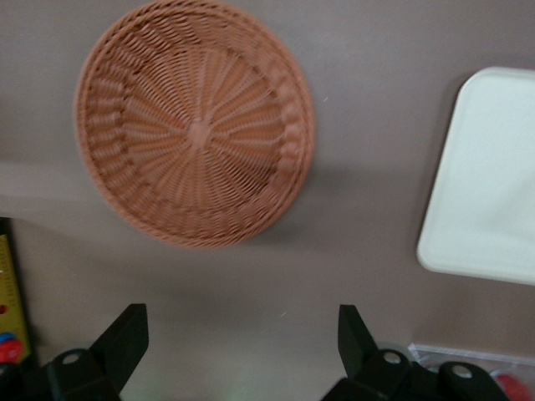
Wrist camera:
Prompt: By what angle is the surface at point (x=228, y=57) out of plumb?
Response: approx. 84 degrees

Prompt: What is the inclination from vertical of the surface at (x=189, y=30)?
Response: approx. 31 degrees

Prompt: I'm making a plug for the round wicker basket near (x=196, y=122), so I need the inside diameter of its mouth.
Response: approx. 11in

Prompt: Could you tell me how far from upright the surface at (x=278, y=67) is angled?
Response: approx. 33 degrees

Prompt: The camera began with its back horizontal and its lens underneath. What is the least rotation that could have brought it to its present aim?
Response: approx. 18 degrees

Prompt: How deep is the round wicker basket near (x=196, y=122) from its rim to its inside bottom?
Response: approx. 2in

